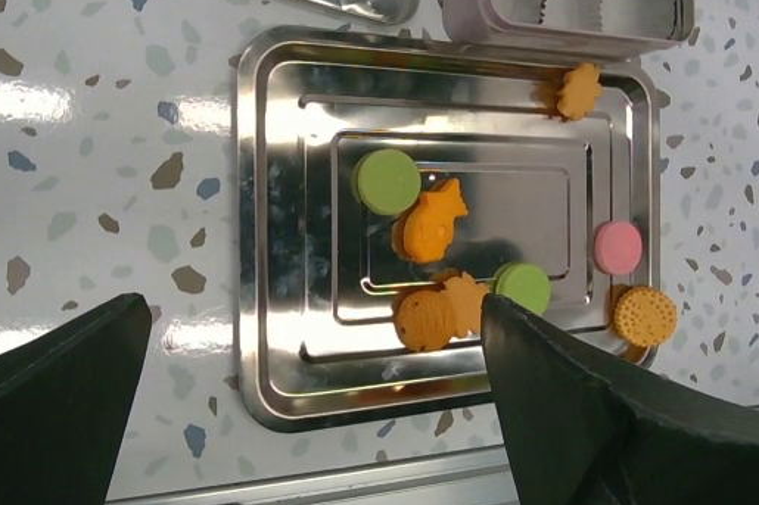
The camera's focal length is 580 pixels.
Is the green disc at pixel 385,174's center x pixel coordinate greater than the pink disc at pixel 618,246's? no
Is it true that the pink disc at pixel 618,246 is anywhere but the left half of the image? yes
